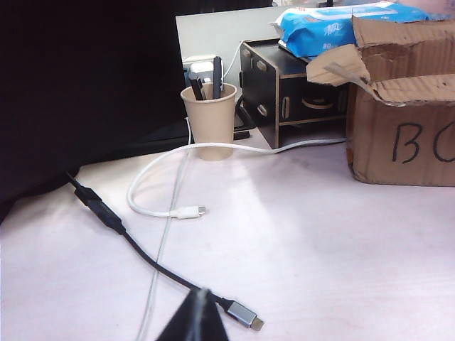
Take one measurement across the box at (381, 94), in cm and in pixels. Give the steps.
True size ≈ 20.5 cm
Edge pixels: (381, 21), (381, 183)
Apparent size = 183 − 21 = 162 px
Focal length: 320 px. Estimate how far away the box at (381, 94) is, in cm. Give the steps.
Depth = focal length × true size / apparent size = 320 × 20.5 / 162 = 40.5 cm
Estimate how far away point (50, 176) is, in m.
0.367
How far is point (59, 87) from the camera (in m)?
0.347
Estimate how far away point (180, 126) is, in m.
0.532
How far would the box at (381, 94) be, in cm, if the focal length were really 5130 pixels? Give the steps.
Depth = focal length × true size / apparent size = 5130 × 20.5 / 162 = 649.2 cm
